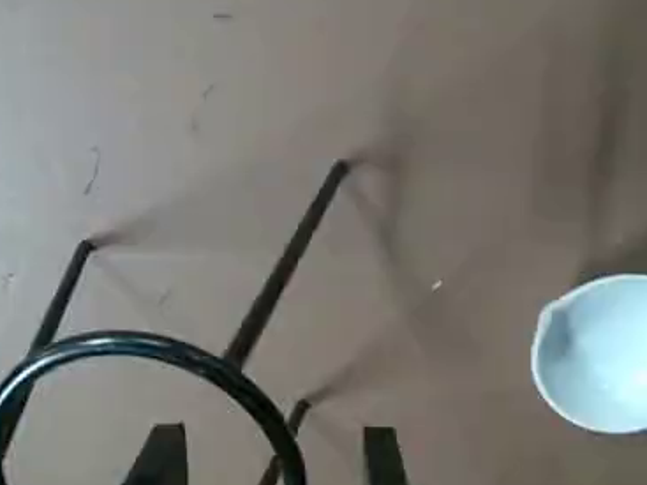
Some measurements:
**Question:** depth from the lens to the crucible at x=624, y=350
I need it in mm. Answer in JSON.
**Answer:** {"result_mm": 276}

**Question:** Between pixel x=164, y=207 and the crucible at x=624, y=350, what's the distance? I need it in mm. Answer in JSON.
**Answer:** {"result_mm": 194}

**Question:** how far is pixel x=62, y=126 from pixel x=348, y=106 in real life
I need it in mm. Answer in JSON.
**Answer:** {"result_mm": 113}

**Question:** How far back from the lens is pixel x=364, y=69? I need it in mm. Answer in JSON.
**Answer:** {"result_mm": 250}

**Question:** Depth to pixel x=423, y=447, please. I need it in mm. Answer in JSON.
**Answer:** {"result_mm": 307}

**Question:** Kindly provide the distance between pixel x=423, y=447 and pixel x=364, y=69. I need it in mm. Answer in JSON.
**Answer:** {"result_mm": 167}

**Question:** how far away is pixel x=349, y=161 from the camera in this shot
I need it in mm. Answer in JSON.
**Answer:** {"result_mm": 263}

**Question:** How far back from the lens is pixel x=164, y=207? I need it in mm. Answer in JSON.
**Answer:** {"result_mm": 275}

